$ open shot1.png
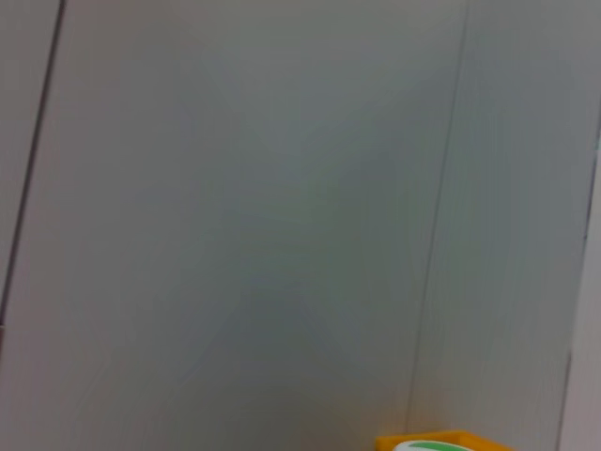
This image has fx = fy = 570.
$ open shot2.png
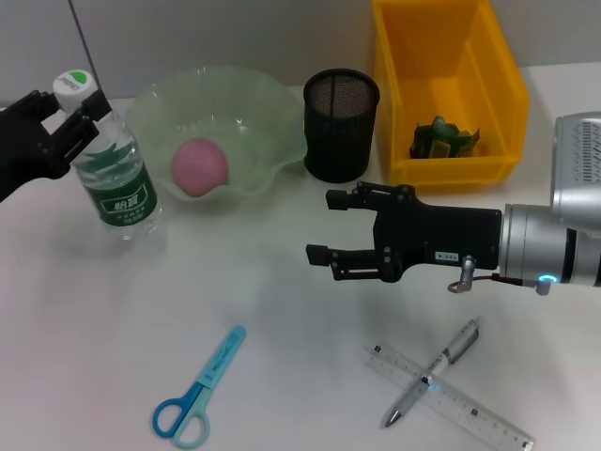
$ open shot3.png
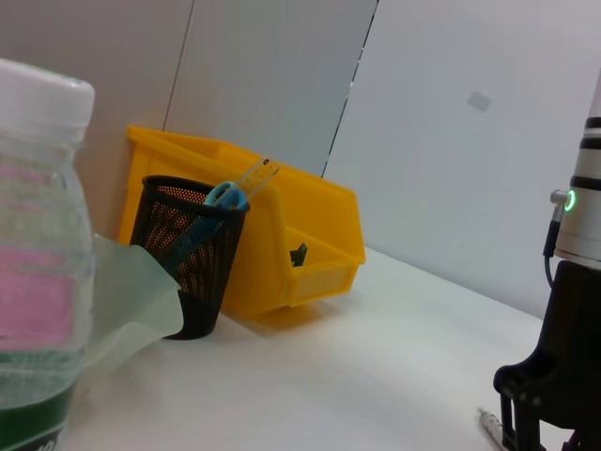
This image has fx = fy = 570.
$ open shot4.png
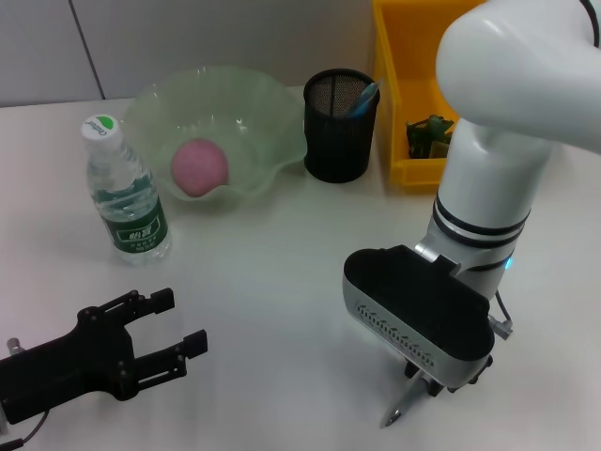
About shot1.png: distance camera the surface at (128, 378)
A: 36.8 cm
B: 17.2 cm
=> A
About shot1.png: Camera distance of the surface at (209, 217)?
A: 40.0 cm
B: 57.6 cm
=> A
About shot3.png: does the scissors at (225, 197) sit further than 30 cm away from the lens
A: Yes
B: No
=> A
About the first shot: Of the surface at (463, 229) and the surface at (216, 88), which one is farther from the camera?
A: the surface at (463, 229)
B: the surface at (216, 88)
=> A
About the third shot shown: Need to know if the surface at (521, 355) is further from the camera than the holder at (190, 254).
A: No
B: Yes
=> B
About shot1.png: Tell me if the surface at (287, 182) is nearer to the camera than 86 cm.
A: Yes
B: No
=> A
